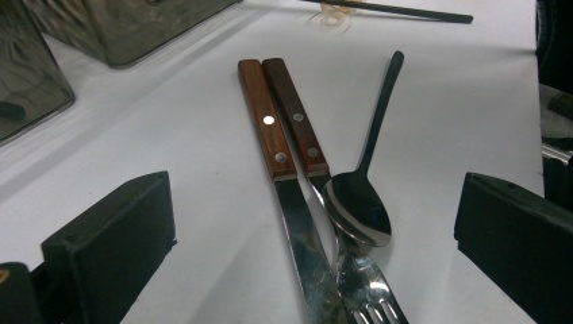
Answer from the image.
**Question:** How much further from the camera does the wooden-handled fork @ [302, 127] appear to be than the black-handled spoon @ [358, 208] (cm)? Spell it out.
**Answer:** Three centimetres

**Question:** How much further from the camera does the wooden-handled knife @ [270, 127] appear to be than point [141, 197] (cm)? Spell it out.
**Answer:** Ten centimetres

**Question:** How much further from the camera does point [396, 181] appear to be than point [293, 280] (cm)? Spell it out.
**Answer:** Four centimetres

**Question:** How much further from the camera does point [183, 236] appear to be than point [487, 263] (cm)? Spell it out.
**Answer:** Six centimetres

**Question:** Could you estimate how far point [154, 142] is from the camera (cm)? Spell it out.
**Answer:** Sixteen centimetres

**Question:** distance from camera to point [25, 250] (cm)? Spell it out.
**Answer:** Twelve centimetres

**Question:** How far are the wooden-handled knife @ [270, 127] and the wooden-handled fork @ [302, 127] from each other (cm)? Spell it out.
**Answer:** Two centimetres

**Question:** Estimate the distance that separates point [154, 142] and point [396, 181]. In cm, please. Spell it out.
**Answer:** Fourteen centimetres

